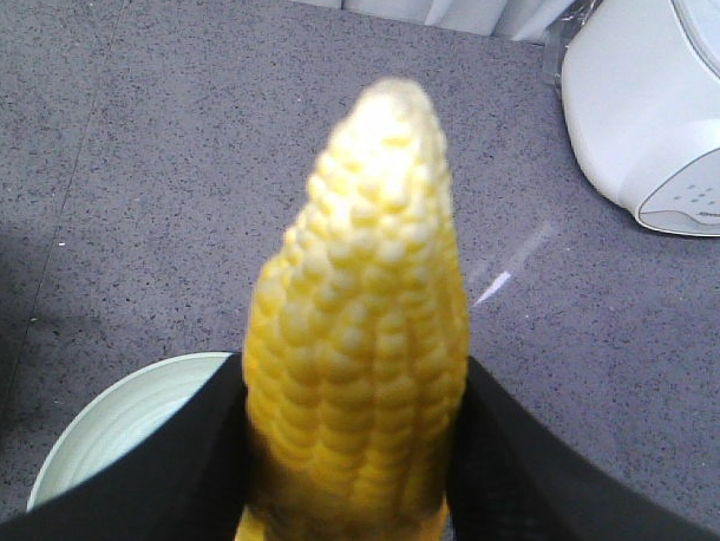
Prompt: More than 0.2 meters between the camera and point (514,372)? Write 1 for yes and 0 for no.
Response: 1

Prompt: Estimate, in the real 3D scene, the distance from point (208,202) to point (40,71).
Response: Around 0.176 meters.

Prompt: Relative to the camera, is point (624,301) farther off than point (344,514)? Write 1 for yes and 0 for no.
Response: 1

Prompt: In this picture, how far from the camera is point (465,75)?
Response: Around 0.546 meters.

